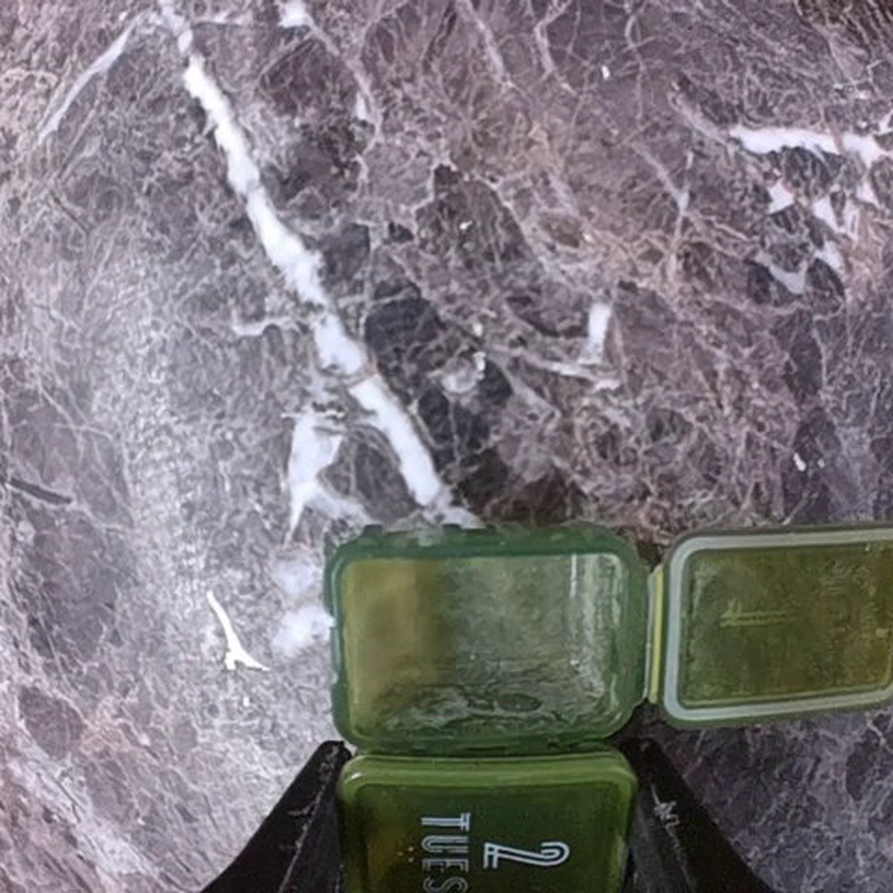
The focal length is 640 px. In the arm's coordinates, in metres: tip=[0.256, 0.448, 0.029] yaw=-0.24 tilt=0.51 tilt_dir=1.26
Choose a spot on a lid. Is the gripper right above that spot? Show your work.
Lid: pixel (503, 823)
Going straight down, the gripper lands at: (485, 771)
Error right in the image: about 0.001 m
Error up in the image: about 0.001 m
Image right, in the arm's axes = (cos(yaw), sin(yaw)) = (cos(-0.24), sin(-0.24)) = (0.971, -0.238)
Image up, in the arm's axes = (-sin(yaw), cos(yaw)) = (0.238, 0.971)
Move = error right * image right + error up * image up = 0.001 * (0.971, -0.238) + 0.001 * (0.238, 0.971) = (0.001, 0.001) m
Goal = tip + move = (0.256, 0.448) + (0.001, 0.001) = (0.257, 0.449) m
Distance to move = sqrt(0.001^2 + 0.001^2) = 0.001 m
Lined up (within 0.02 m)? 0.001 < 0.02, so yes
